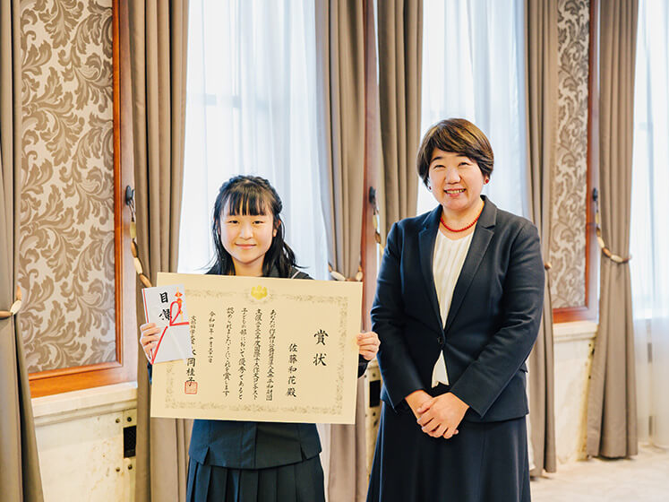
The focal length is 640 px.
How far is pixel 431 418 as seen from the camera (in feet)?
5.65

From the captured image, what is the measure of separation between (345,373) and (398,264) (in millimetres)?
452

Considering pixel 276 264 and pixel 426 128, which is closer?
pixel 276 264

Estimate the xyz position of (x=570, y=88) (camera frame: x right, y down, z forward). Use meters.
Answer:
(1.33, -0.91, 3.60)

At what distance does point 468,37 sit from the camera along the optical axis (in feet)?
10.5

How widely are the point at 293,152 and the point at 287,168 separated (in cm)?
10

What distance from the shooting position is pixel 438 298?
1797 millimetres

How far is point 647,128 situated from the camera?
3.80 meters

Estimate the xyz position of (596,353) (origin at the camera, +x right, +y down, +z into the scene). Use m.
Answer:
(1.49, 0.58, 3.64)

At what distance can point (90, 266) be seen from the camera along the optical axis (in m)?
2.34

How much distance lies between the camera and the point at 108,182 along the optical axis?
2.37m

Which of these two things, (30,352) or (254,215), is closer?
(254,215)

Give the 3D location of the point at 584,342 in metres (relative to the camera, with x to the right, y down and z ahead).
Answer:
(1.42, 0.52, 3.65)

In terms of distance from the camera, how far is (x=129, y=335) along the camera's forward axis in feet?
7.93

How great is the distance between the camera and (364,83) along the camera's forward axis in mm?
2805

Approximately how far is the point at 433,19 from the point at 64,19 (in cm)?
170

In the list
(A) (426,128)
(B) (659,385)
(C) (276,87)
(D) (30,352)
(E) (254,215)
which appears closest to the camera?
(E) (254,215)

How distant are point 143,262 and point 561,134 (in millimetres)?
2437

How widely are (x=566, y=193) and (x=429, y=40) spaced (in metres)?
1.21

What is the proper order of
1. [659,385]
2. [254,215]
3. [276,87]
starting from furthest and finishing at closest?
[659,385], [276,87], [254,215]

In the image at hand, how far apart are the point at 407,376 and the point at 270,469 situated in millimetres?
467

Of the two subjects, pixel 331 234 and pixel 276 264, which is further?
pixel 331 234

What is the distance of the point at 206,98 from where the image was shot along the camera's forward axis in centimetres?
250
